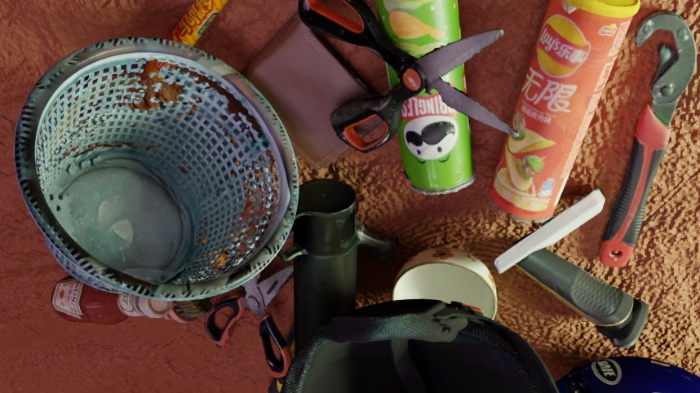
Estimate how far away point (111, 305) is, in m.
0.815
